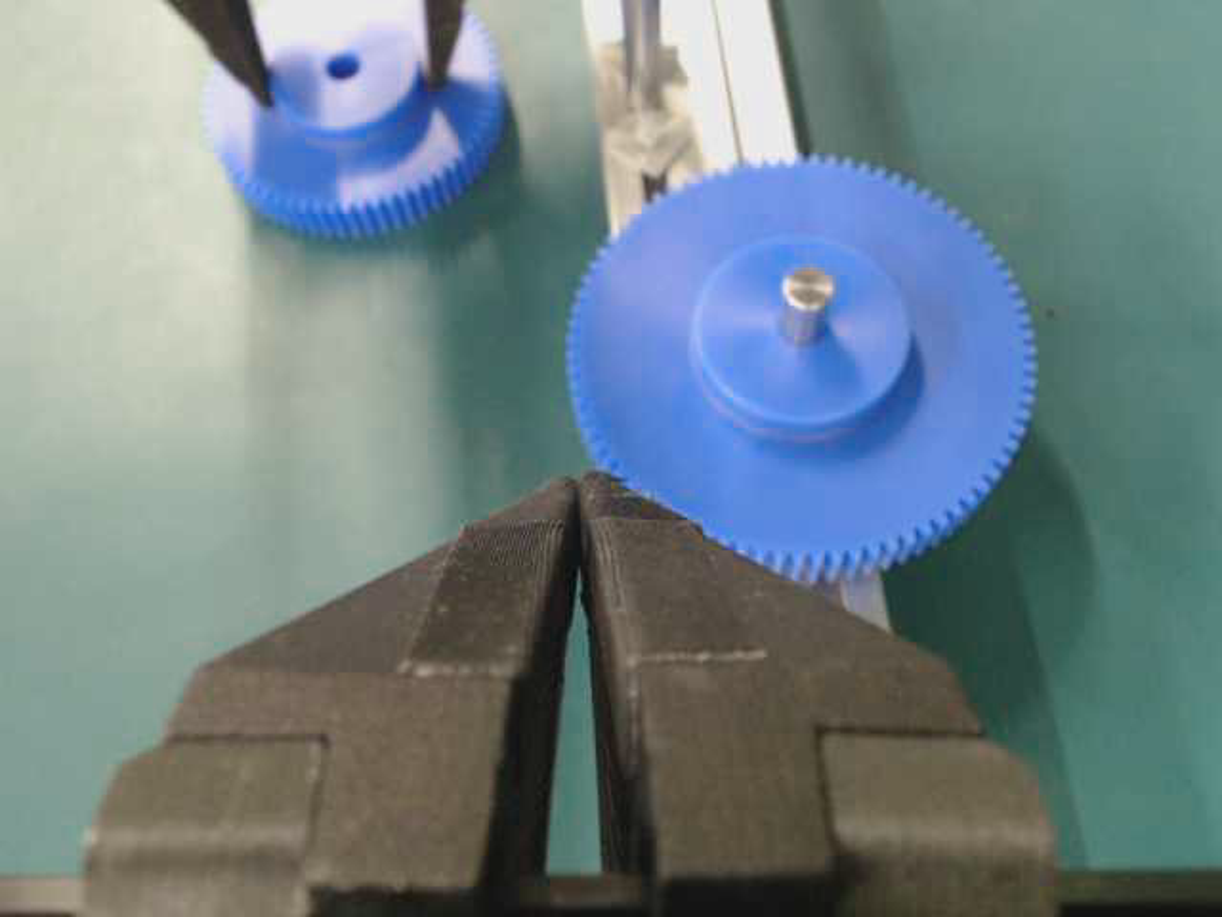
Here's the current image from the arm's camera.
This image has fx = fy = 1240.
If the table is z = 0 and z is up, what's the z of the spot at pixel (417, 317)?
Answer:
0.0 cm
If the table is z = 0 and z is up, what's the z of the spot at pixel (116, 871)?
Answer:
27.3 cm
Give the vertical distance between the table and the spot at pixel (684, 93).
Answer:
2.6 cm
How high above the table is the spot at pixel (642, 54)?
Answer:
5.4 cm
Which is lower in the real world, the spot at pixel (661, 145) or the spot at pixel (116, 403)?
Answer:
the spot at pixel (116, 403)
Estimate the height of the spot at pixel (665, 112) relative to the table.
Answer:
3.0 cm
